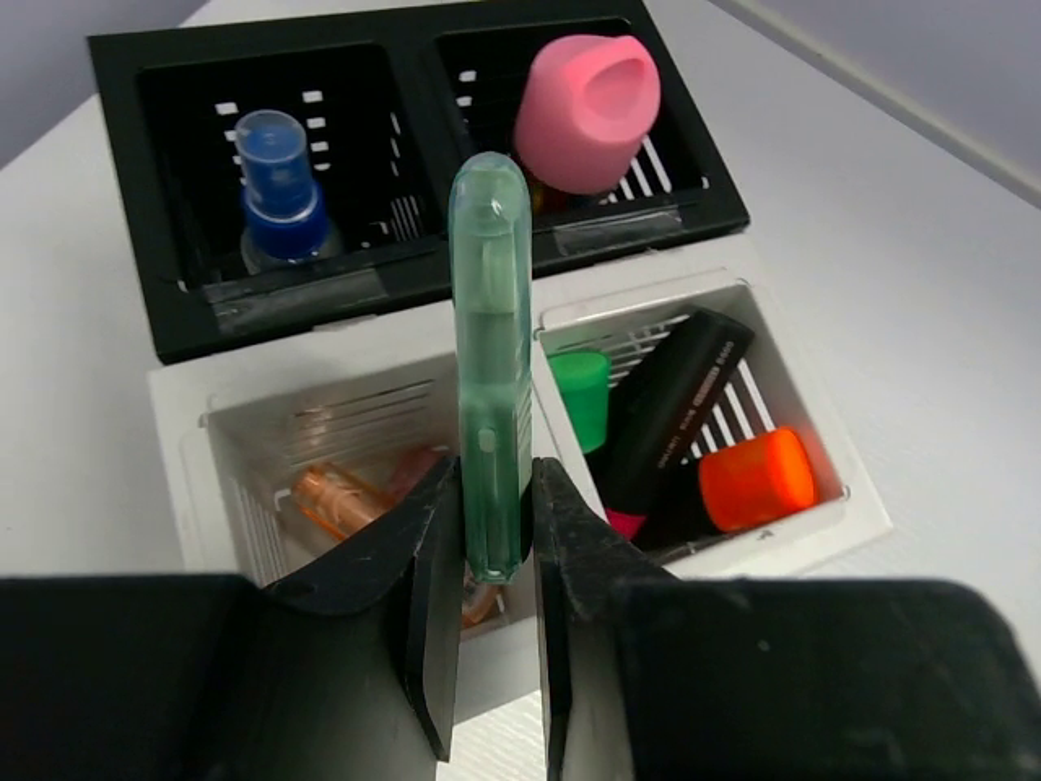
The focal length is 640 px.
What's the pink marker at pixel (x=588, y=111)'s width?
approx. 0.040 m
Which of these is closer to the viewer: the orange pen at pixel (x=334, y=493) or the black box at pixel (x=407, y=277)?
the black box
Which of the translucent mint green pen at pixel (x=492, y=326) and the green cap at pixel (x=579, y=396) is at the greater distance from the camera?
the green cap
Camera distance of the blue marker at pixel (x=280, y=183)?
approx. 0.162 m
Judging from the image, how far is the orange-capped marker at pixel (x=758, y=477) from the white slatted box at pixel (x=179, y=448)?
approx. 0.159 m
